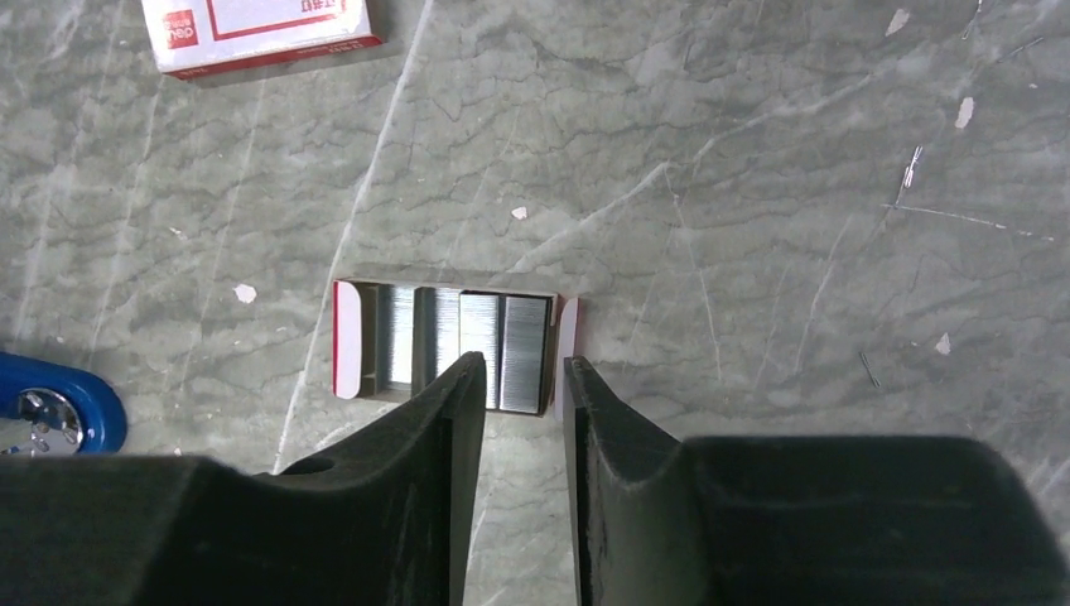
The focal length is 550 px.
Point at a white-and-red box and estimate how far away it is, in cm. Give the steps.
Position in the image: (213, 37)
Edges: (150, 39), (381, 39)
Span in pixels = 381 - 150 = 231 px
True span ≈ 7.0 cm
Distance = focal length × true span / span in pixels = 550 × 7.0 / 231 = 16.7 cm
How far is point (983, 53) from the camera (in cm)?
14.9
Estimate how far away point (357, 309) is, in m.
0.169
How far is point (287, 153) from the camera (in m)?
0.174
